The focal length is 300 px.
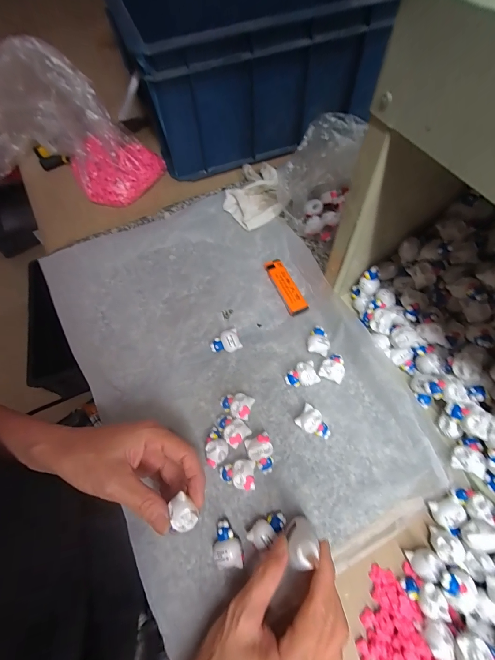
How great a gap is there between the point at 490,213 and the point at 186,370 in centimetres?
35.9

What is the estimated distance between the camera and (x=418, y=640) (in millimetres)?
232

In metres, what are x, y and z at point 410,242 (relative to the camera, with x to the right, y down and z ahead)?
(0.172, -0.092, 0.321)

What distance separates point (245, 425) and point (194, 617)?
15.9cm

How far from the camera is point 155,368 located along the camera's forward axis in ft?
1.146

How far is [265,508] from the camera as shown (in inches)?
11.39

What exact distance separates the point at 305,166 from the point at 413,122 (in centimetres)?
18.4

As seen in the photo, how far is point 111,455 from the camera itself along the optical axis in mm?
240

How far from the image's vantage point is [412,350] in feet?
1.043

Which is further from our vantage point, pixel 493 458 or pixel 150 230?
pixel 150 230

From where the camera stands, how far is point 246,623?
210mm

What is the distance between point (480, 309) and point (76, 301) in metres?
0.447

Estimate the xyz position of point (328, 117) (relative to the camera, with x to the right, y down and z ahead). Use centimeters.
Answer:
(8.2, -21.5, 30.9)

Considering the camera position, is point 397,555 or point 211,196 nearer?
point 397,555

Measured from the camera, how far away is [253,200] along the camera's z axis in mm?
432

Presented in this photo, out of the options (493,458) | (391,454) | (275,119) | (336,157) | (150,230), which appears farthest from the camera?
(275,119)

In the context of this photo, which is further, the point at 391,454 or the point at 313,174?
the point at 313,174

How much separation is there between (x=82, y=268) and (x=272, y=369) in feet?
0.937

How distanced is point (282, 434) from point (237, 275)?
20.5cm

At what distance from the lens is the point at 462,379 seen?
0.934ft

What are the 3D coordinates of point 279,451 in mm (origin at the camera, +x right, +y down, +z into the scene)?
(33, 125, 311)

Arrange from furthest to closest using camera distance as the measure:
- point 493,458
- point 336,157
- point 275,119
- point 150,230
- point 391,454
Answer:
point 275,119, point 150,230, point 336,157, point 391,454, point 493,458

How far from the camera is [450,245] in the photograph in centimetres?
29.7
